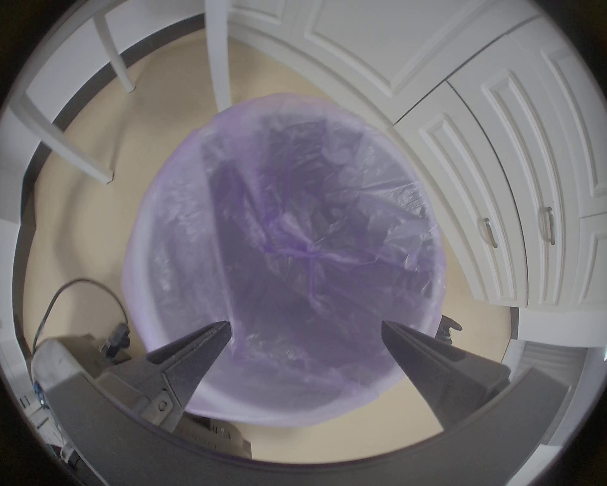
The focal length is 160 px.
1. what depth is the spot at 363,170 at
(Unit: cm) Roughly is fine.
It's 14 cm away.
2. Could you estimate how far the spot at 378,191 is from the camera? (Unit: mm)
Roughly 146 mm.
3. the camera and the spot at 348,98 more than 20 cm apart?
Yes
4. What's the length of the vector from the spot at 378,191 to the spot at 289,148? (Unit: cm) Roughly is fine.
About 9 cm apart.
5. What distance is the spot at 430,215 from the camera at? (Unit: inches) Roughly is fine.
Close to 5 in.
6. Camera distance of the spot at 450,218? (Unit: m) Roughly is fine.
It's about 0.40 m away.
